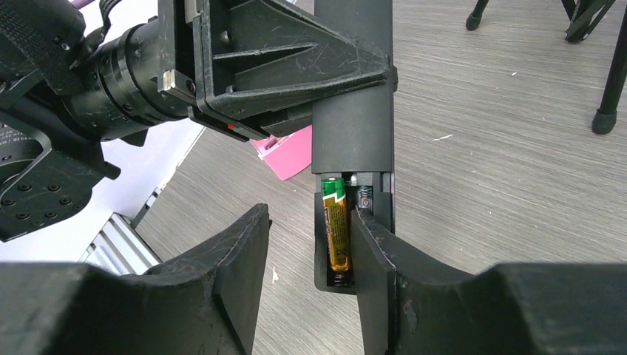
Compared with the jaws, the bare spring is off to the right.
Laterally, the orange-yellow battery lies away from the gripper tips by 0.5 inches to the right.
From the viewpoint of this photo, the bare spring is 5.5 inches away.
